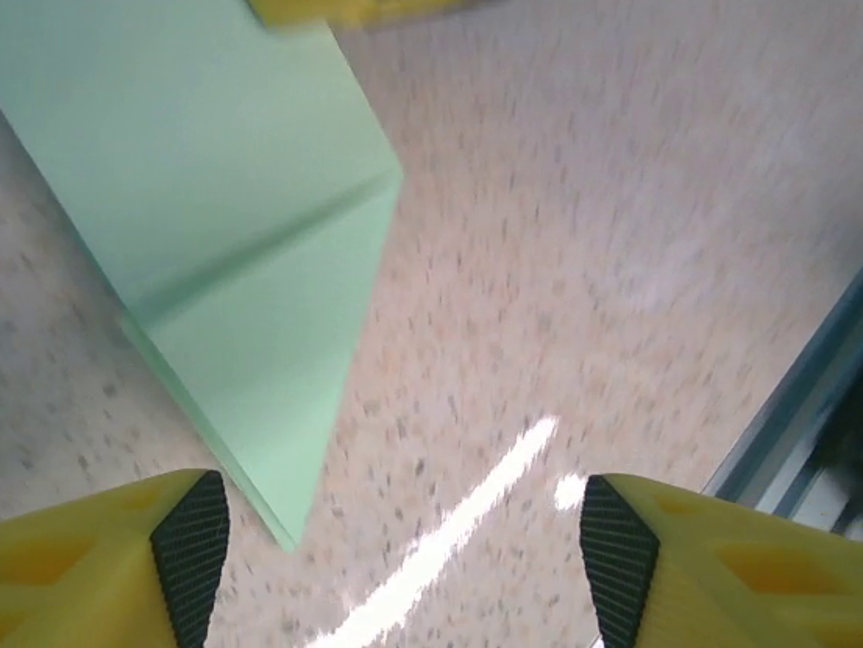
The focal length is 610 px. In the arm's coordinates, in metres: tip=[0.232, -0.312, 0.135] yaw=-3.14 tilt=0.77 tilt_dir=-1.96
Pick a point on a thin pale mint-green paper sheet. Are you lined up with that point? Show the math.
Thin pale mint-green paper sheet: pixel (211, 149)
Going straight down, the gripper lands at: (291, 457)
Error right in the picture ≈ -0.032 m
Error up in the picture ≈ 0.088 m
Picture right, in the arm's axes = (cos(yaw), sin(yaw)) = (cos(-3.14), sin(-3.14)) = (-1.000, -0.002)
Picture up, in the arm's axes = (-sin(yaw), cos(yaw)) = (0.002, -1.000)
Move = error right · picture right + error up · picture up = -0.032 · (-1.000, -0.002) + 0.088 · (0.002, -1.000) = (0.032, -0.088) m
Goal = tip + move = (0.232, -0.312) + (0.032, -0.088) = (0.264, -0.400) m
Distance to move = √(0.032² + (-0.088)²) = 0.094 m
Lined up (within 0.02 m)? 0.094 ≥ 0.02, so no
